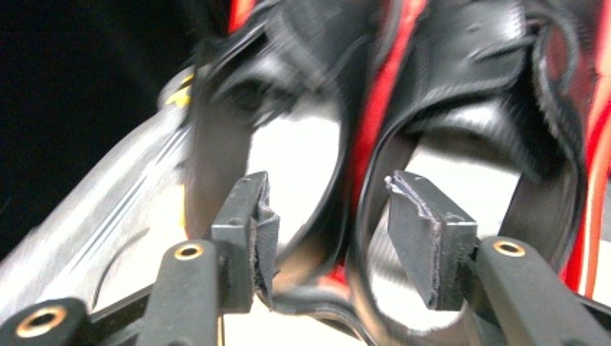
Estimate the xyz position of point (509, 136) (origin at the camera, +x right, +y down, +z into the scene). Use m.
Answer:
(0.092, -0.016, 0.141)

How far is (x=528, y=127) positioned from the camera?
0.464 ft

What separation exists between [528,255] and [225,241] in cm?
6.7

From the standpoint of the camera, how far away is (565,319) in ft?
0.165

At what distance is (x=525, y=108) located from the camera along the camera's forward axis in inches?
5.50

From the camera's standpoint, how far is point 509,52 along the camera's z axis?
0.456ft

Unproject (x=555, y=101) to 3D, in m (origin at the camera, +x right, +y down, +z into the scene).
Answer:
(0.108, -0.031, 0.134)

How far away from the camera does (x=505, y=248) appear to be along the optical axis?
7.0 cm

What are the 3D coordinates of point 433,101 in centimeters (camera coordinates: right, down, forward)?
(6.0, -3.3, 14.6)

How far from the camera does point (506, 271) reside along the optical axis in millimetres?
61

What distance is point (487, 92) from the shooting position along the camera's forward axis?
0.139 meters

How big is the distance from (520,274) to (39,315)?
8.9cm

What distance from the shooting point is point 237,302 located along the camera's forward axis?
7.9 centimetres

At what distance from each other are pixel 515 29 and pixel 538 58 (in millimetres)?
19

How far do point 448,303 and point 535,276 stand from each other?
2.5 centimetres

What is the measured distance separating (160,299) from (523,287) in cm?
6.6

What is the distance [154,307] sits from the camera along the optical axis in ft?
0.176
